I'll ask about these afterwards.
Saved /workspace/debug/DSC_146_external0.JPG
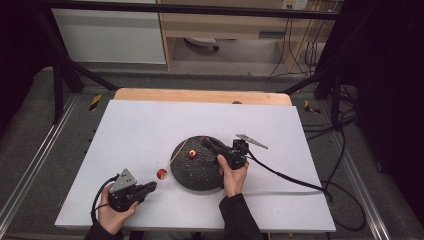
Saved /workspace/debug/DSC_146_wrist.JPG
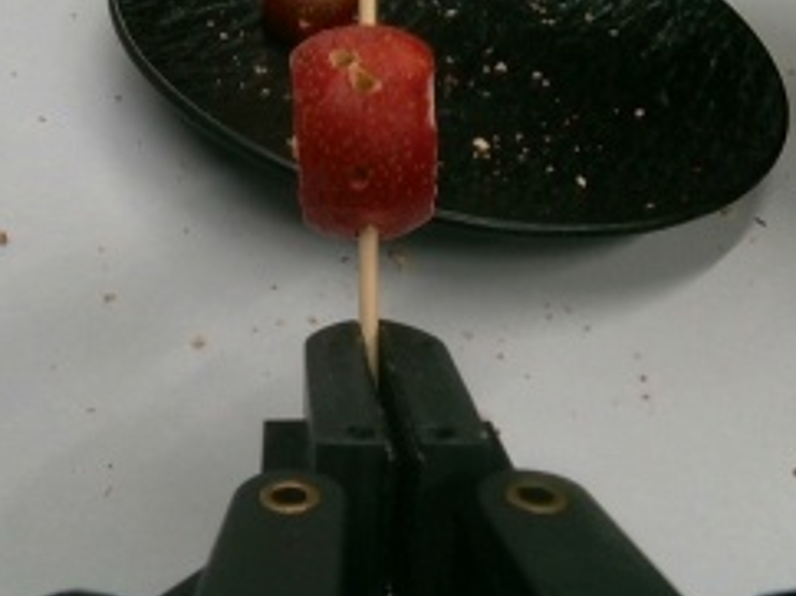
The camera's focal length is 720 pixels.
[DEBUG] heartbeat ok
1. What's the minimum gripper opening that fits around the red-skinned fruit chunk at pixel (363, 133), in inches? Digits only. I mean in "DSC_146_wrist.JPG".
0.7
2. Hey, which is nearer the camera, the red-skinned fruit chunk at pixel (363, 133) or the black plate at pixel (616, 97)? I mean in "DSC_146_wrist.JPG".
red-skinned fruit chunk
